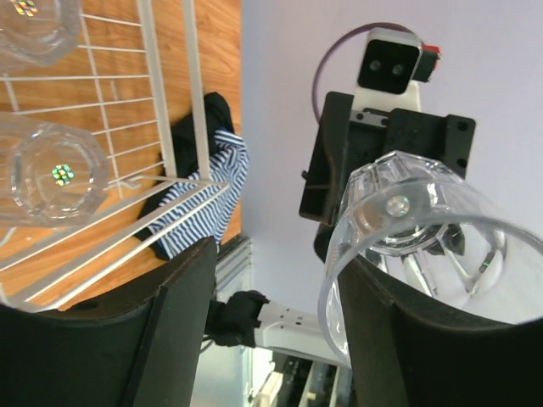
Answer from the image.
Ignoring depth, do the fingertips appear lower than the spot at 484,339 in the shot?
no
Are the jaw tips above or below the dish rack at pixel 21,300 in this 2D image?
above
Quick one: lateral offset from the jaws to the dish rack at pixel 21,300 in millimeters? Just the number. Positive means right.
-160
